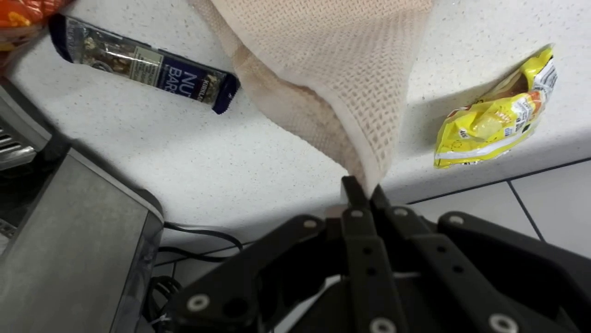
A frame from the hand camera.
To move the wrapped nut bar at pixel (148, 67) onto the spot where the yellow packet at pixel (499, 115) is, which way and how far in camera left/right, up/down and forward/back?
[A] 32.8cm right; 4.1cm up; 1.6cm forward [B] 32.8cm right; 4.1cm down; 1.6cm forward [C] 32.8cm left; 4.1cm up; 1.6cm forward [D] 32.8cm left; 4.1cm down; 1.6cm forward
[B]
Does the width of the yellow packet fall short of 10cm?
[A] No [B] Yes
[B]
